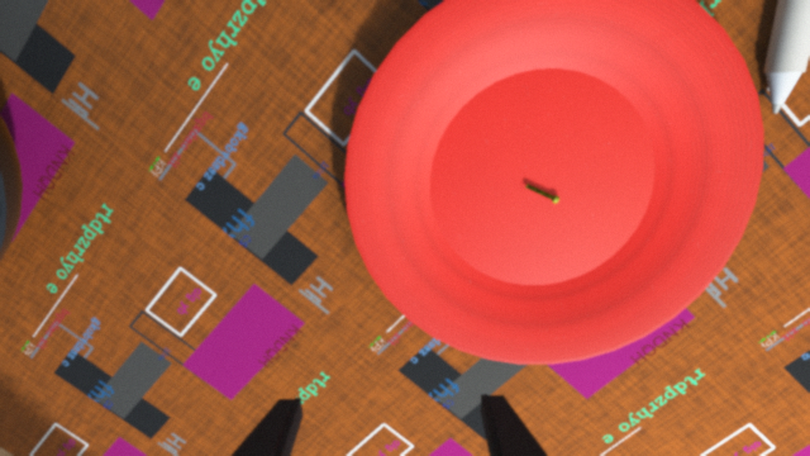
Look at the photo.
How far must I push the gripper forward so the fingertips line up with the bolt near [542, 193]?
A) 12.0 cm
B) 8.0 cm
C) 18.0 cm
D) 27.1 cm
A

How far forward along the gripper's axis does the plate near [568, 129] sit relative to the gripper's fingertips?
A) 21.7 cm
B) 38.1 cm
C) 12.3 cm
C

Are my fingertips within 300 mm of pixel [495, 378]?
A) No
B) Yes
B

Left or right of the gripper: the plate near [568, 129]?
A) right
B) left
A

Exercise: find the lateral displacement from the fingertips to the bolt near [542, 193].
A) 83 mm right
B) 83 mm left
A

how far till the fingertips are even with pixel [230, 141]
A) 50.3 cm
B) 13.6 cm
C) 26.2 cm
B

